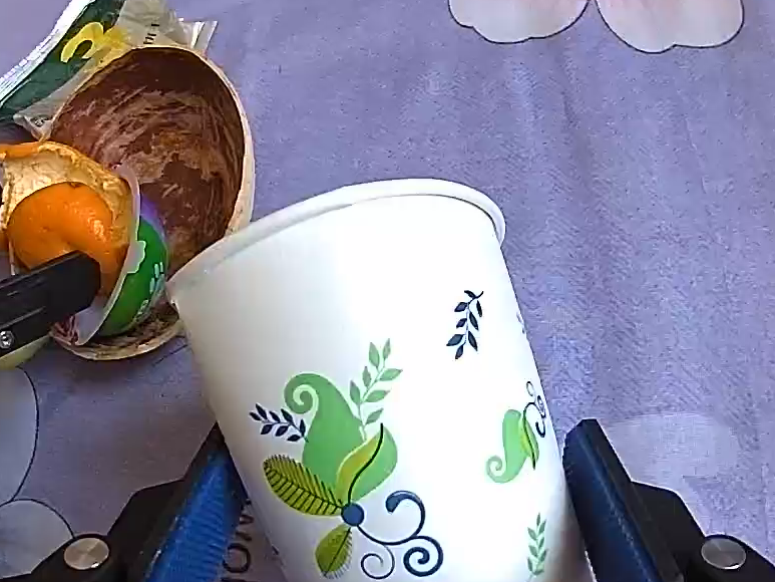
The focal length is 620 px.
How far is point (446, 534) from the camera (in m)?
0.084
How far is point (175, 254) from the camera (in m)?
0.190
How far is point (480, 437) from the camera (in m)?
0.090
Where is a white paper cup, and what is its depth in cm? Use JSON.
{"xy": [357, 340], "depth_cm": 8.9}
